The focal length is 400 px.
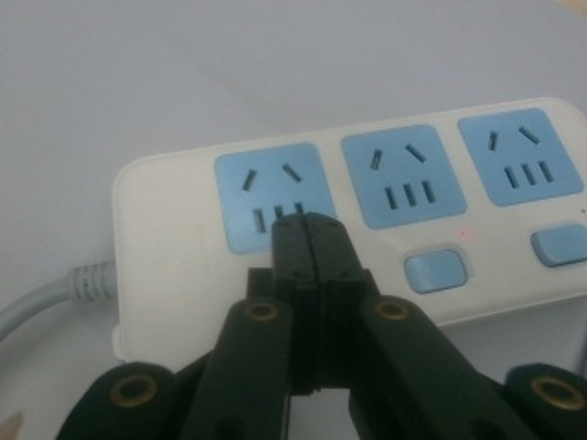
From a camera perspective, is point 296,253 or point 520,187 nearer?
point 296,253

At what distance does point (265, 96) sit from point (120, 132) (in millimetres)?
64

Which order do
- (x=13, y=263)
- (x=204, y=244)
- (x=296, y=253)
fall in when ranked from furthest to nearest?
1. (x=13, y=263)
2. (x=204, y=244)
3. (x=296, y=253)

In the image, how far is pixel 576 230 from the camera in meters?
0.13

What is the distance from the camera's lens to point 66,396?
124 millimetres

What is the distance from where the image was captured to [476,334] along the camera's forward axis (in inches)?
5.70

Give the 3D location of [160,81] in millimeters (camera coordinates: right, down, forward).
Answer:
(-59, -61, 173)

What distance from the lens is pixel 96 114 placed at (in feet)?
0.54

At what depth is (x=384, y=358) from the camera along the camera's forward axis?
0.06 metres

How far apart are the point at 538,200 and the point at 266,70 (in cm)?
12.0

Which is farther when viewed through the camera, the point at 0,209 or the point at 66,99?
the point at 66,99

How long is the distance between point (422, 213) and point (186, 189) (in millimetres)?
74

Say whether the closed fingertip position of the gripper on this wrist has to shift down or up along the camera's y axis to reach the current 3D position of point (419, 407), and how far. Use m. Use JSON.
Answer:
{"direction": "down", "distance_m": 0.017}

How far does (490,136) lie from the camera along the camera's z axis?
14.0 centimetres

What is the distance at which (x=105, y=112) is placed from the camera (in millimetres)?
164

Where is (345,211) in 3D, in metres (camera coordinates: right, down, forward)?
(0.016, -0.003, 0.125)

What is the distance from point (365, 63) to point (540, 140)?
0.08 meters

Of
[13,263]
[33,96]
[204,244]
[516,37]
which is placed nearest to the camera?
[204,244]

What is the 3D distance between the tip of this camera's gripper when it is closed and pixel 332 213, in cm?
1.7

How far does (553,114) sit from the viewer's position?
147 millimetres

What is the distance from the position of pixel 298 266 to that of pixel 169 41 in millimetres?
148

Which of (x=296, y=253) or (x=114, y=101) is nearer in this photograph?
(x=296, y=253)

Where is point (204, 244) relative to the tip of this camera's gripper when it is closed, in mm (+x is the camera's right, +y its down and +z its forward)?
(-28, 1, 4)

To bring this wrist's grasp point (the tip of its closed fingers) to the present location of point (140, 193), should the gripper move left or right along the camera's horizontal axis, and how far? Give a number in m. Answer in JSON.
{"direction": "left", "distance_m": 0.049}

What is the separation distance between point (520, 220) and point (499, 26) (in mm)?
125

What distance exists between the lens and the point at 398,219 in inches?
4.94

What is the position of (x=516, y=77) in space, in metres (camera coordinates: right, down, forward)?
(0.104, -0.066, 0.191)
